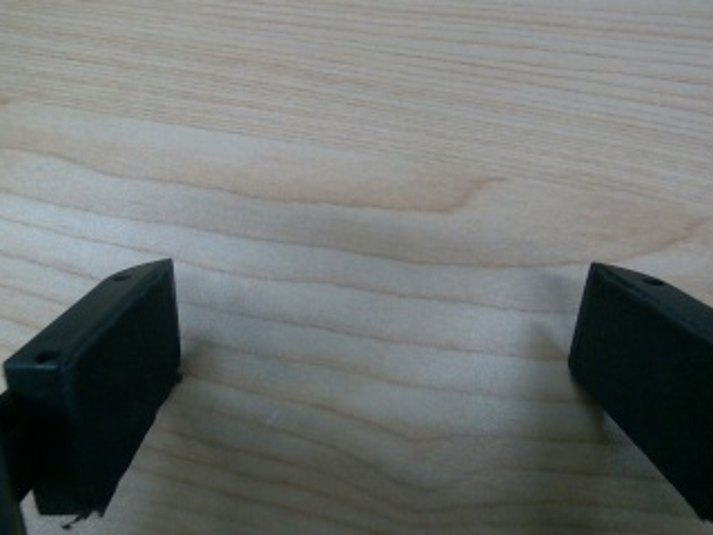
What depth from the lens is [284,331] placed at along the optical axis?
0.102m

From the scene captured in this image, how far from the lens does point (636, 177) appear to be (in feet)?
0.414

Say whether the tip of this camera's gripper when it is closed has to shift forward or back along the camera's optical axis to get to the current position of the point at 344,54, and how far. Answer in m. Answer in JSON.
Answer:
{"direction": "forward", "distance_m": 0.031}

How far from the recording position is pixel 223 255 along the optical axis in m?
0.110

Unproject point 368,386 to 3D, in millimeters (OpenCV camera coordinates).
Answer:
(2, 24, 97)

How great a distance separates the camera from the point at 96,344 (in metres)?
0.062

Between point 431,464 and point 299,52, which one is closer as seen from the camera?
point 431,464

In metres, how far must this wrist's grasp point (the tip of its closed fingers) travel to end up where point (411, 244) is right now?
0.018

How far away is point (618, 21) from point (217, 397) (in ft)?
0.531

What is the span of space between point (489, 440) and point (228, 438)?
0.050m

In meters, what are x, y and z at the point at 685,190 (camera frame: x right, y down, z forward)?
(0.081, -0.019, 0.125)

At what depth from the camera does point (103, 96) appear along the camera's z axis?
132 mm

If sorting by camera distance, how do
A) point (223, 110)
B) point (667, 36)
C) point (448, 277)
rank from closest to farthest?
1. point (448, 277)
2. point (223, 110)
3. point (667, 36)

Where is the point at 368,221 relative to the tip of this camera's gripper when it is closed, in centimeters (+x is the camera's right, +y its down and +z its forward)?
(0.1, -1.9, 0.3)

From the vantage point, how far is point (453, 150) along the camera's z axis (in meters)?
0.128

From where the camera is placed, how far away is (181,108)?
0.131 meters

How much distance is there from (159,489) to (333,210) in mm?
70

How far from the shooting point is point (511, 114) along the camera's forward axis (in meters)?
0.134

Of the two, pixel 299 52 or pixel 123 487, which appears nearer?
pixel 123 487

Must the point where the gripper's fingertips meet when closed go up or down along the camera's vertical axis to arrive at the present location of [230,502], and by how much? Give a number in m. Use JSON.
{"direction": "down", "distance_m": 0.034}

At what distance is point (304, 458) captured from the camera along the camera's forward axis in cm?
9.0

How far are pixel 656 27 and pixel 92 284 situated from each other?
17.8 centimetres

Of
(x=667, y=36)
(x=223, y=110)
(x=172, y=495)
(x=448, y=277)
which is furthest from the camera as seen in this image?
(x=667, y=36)

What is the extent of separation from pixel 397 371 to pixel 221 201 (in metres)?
0.058

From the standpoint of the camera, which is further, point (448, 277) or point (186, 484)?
point (448, 277)

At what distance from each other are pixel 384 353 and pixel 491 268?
32 mm

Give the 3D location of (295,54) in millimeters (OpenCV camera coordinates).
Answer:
(-18, -63, 143)
